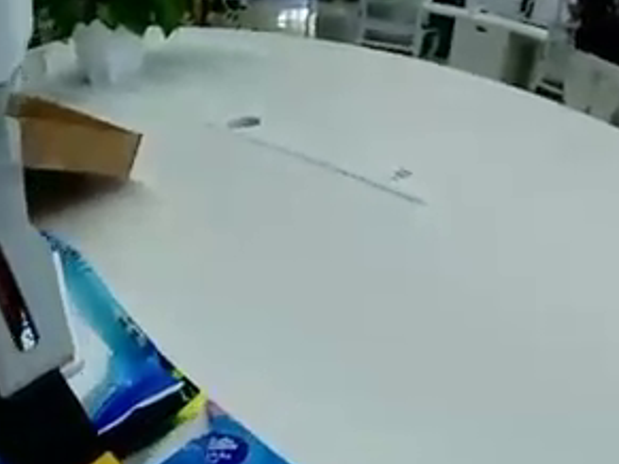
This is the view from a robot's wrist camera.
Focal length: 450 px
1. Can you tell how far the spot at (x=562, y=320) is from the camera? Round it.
26 cm
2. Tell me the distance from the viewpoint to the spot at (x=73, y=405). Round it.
9 cm
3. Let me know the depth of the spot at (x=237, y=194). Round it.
39 cm
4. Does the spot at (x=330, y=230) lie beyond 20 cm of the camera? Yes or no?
Yes
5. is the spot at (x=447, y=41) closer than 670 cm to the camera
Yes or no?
Yes
